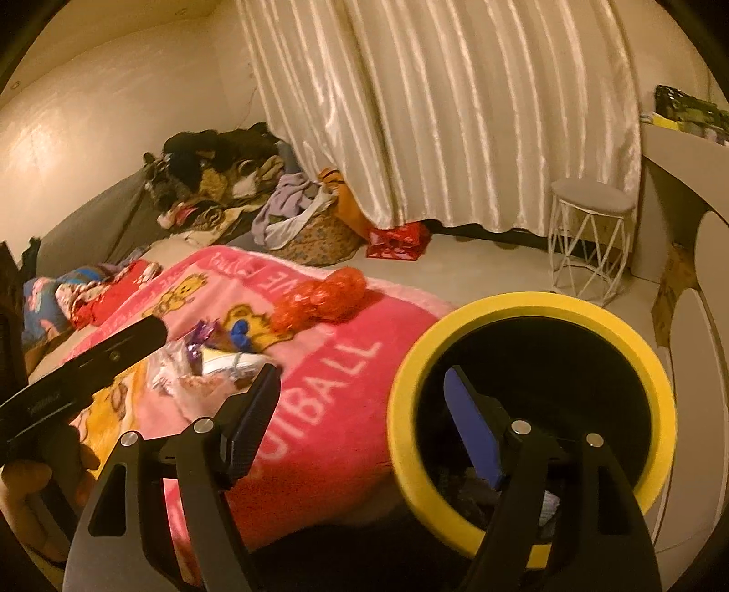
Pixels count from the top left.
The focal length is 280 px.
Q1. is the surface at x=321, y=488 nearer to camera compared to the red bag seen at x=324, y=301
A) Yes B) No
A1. A

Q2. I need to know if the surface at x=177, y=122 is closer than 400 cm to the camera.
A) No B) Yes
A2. B

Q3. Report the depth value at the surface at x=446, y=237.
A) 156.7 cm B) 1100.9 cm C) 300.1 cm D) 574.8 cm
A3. A

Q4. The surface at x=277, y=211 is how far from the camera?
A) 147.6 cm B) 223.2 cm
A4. A

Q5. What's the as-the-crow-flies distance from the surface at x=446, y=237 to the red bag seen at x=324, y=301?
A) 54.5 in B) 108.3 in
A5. A

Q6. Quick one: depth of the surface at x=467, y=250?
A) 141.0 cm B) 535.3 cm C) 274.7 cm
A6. A

